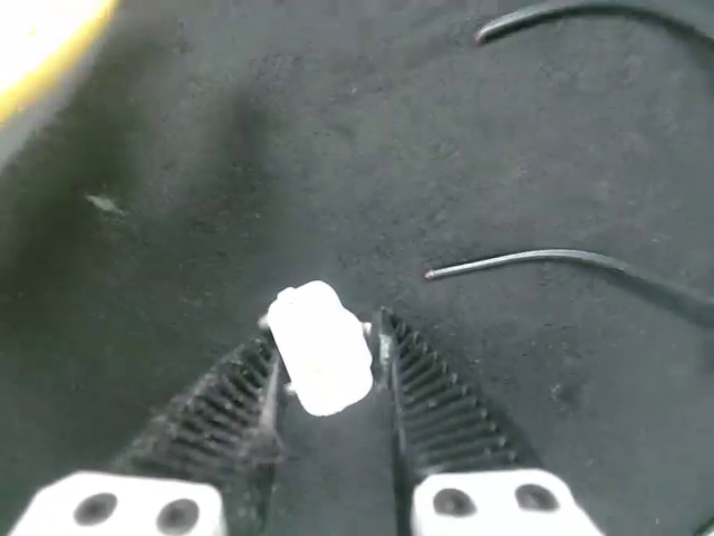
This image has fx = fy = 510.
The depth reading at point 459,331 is 0.176 m.
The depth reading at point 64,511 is 0.070 m.
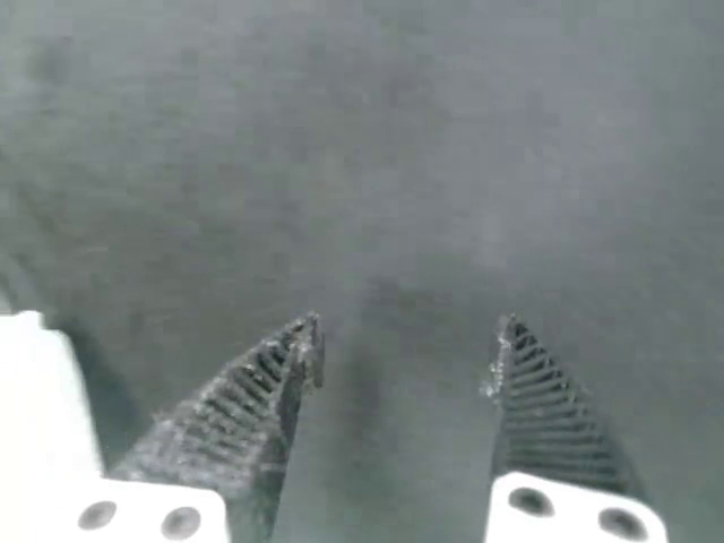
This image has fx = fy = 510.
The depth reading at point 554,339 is 0.149 m.
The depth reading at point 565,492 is 0.074 m.
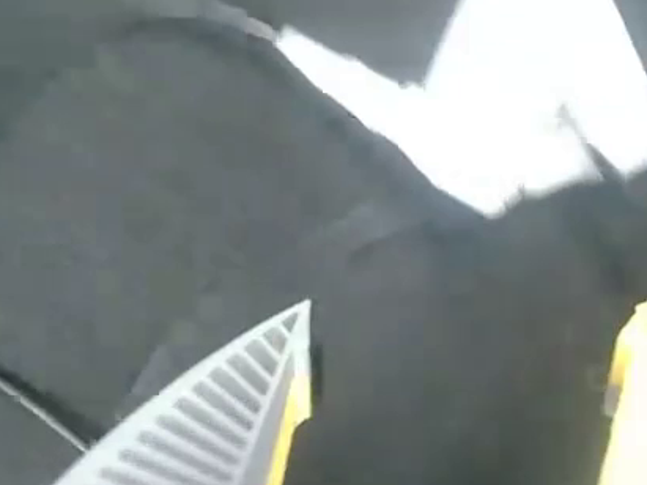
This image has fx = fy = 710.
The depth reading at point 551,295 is 0.222 m.
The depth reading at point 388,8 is 0.197 m.
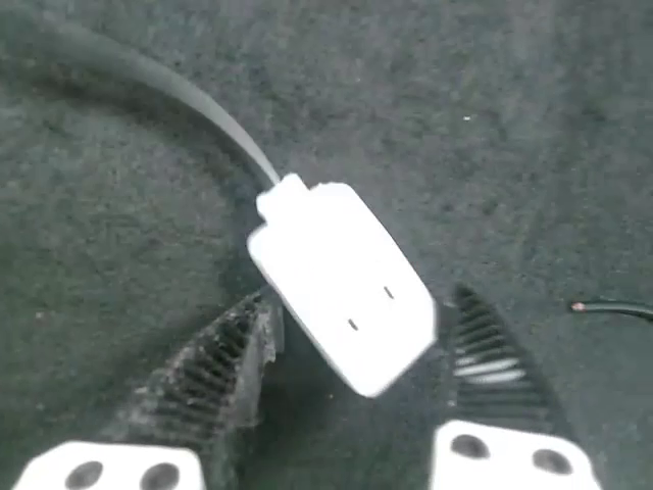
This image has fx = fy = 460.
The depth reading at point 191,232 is 0.119 m.
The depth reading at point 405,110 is 0.132 m.
